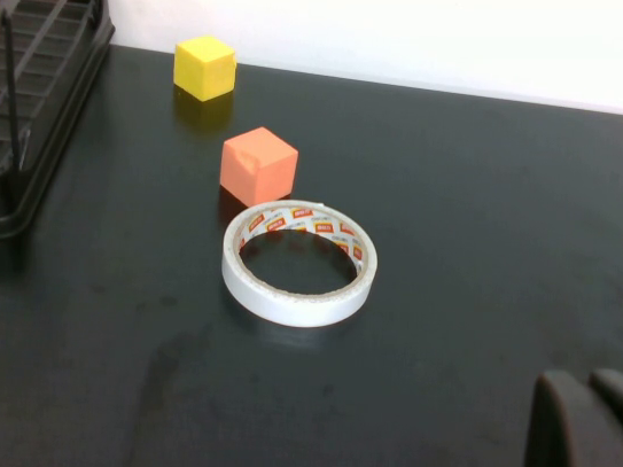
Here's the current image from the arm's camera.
To pick up the tape roll at (x=277, y=305), how wide is it across in centimetres? A rough figure will do. Answer in a sentence. The tape roll at (x=277, y=305) has a width of 9 centimeters.
